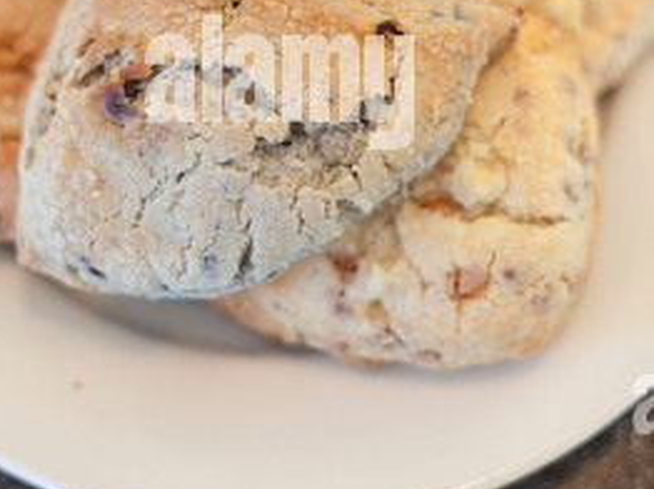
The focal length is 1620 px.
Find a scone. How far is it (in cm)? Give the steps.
Pixel: (188, 123)
Endpoints: (23, 198), (488, 3)
Apparent size = sqrt((488 - 23)^2 + (198 - 3)^2) = 504 px
Real size: about 10.0 cm
Depth = focal length * real size / apparent size = 1620 * 10.0 / 504 = 32.1 cm
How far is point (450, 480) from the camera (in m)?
0.34
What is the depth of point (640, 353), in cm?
35.2
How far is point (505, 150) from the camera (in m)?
0.34
